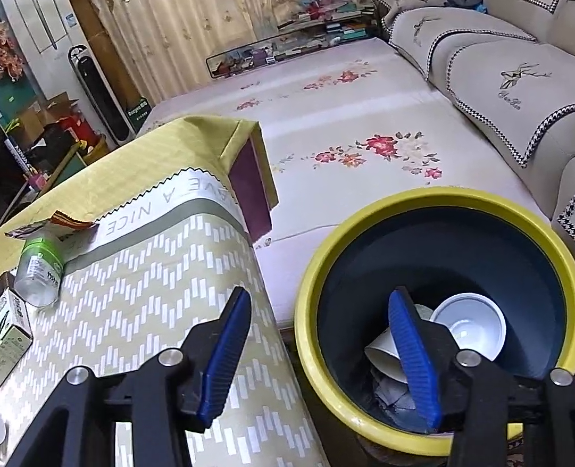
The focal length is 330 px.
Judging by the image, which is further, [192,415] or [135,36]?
[135,36]

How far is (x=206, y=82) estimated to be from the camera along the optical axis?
258.3 cm

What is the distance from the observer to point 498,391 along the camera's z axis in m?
0.058

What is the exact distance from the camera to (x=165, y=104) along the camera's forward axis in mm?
2340

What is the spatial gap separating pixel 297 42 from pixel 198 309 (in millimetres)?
2379

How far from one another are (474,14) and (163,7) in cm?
231.6

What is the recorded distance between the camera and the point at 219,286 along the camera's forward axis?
0.780ft

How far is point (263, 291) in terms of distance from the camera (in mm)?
285

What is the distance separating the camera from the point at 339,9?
80.26 inches

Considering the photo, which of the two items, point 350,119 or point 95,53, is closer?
point 350,119

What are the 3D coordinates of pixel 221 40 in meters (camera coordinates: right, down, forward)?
(-0.602, -1.618, 2.389)

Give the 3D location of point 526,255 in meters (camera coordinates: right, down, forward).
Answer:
(0.217, 0.023, 0.240)

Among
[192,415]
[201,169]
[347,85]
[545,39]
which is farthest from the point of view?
[347,85]

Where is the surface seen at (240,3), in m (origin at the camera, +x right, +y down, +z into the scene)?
(-0.439, -1.887, 2.209)

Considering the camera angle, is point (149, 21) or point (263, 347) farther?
point (149, 21)

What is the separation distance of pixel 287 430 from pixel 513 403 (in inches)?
6.11

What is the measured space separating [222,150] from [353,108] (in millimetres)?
1089

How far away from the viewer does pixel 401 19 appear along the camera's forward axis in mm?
1411

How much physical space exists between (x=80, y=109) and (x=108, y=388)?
272.6 centimetres

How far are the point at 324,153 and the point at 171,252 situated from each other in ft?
3.307

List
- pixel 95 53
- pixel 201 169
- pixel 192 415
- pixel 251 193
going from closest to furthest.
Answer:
pixel 192 415
pixel 201 169
pixel 251 193
pixel 95 53

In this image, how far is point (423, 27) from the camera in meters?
1.223

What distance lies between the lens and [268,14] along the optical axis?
2273mm
